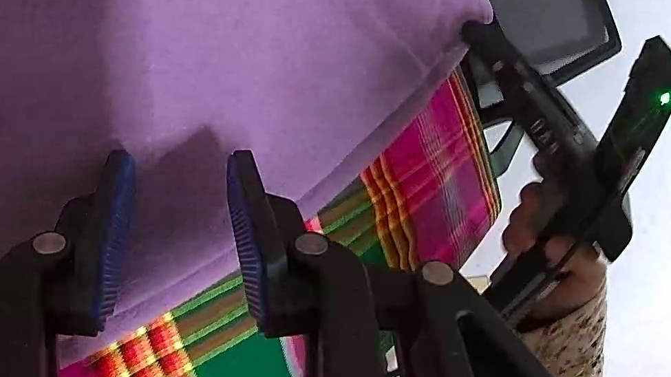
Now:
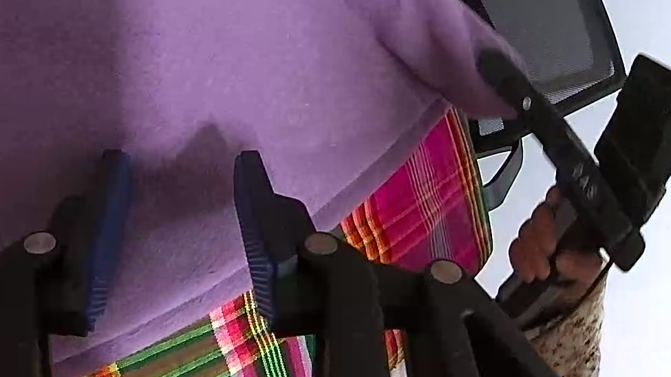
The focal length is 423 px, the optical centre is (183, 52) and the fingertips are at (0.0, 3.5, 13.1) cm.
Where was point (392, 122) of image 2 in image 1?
[384, 99]
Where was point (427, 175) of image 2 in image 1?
[435, 134]
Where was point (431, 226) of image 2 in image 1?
[443, 181]
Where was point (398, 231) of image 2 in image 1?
[413, 184]
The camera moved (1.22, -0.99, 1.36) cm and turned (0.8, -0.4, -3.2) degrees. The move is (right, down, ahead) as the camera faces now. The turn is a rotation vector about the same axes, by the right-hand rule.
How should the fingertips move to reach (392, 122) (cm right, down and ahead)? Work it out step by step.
Same point in image 1: (384, 99)
Lens distortion: too large to triangulate
Depth by eye ≈ 20.1 cm
Right of the camera ≈ 11.0 cm
Down from the camera ≈ 3.7 cm
Offset = (right, down, depth) − fingertips = (11.0, 3.7, 20.1) − (0.0, 3.5, 13.1) = (11.0, 0.2, 7.0) cm
Between the fingers? no
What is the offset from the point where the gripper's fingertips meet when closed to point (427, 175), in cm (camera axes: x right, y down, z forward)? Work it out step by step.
Same point in image 1: (435, 134)
Lens distortion: too large to triangulate
Depth by eye ≈ 21.9 cm
Right of the camera ≈ 14.9 cm
Down from the camera ≈ 7.5 cm
Offset = (right, down, depth) − fingertips = (14.9, 7.5, 21.9) − (0.0, 3.5, 13.1) = (14.9, 4.0, 8.8) cm
Between the fingers? no
